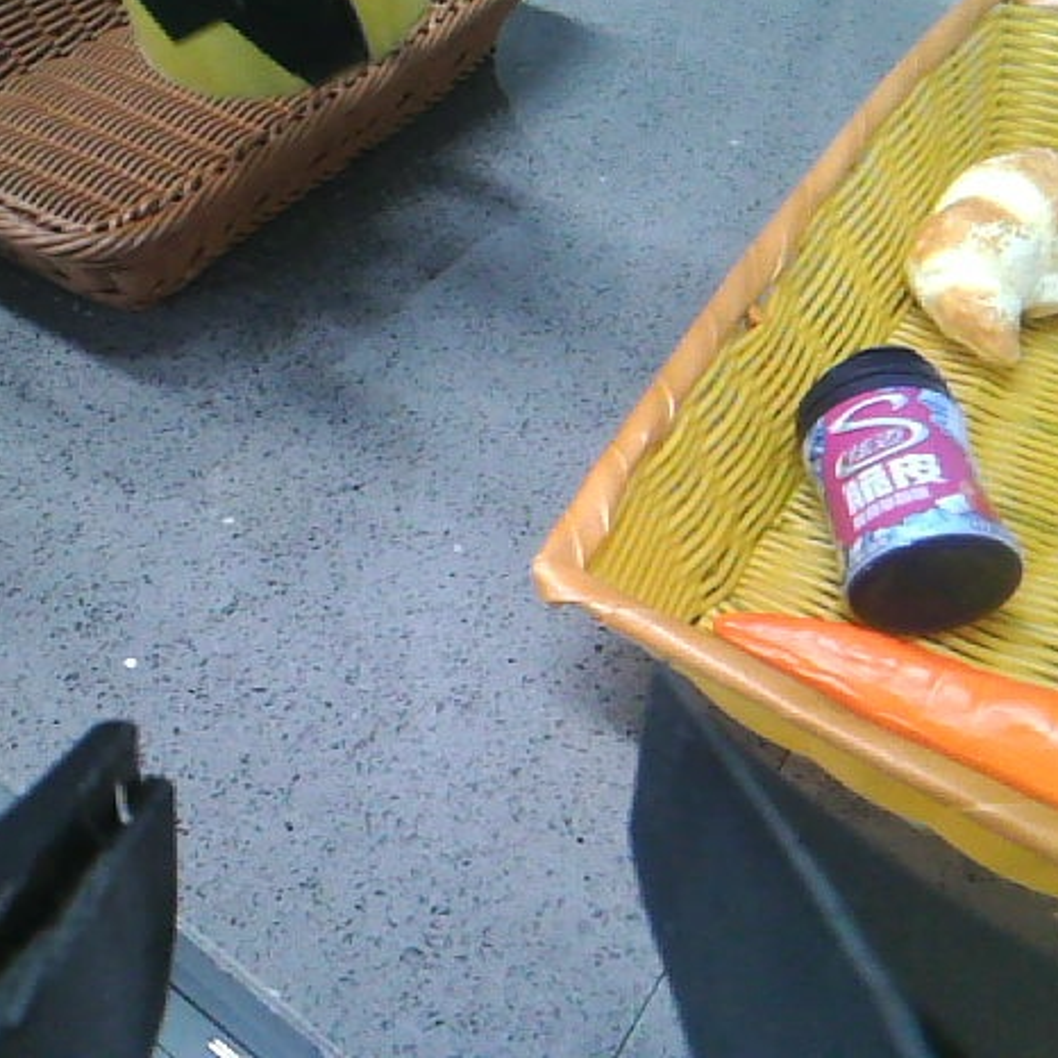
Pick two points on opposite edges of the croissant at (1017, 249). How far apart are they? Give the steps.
Real size ≈ 6.1 cm
Opposite edges: (968, 171), (1057, 311)
Size in pixels = √((1057 - 968)² + (311 - 171)²) = 166 px
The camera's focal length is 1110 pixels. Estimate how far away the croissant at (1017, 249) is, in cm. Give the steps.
Distance from the camera = focal length · real size / size in pixels = 1110 · 6.1 / 166 = 40.8 cm
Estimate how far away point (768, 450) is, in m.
0.373
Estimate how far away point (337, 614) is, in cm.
36.3
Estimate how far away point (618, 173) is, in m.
0.527
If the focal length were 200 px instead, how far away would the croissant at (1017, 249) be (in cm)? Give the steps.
Distance from the camera = focal length · real size / size in pixels = 200 · 6.1 / 166 = 7.3 cm
